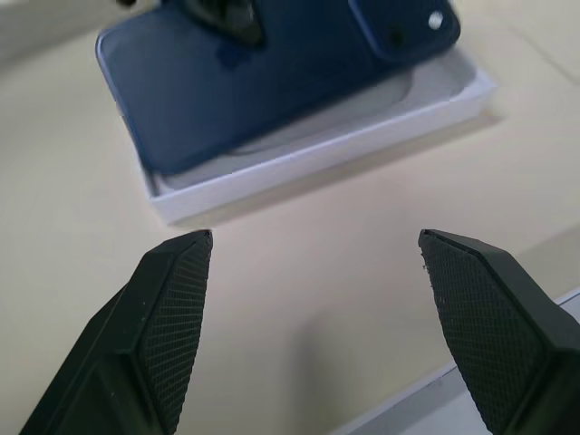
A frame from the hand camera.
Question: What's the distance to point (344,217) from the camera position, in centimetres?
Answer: 16.5 centimetres or so.

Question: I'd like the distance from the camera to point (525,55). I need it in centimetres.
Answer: Roughly 20.5 centimetres.

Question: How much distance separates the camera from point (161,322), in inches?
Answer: Looks like 2.6 inches.

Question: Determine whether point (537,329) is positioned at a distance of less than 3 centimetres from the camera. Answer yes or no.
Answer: no

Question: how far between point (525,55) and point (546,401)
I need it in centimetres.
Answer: Estimated: 21.5 centimetres.

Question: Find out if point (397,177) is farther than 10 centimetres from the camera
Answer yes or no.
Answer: yes

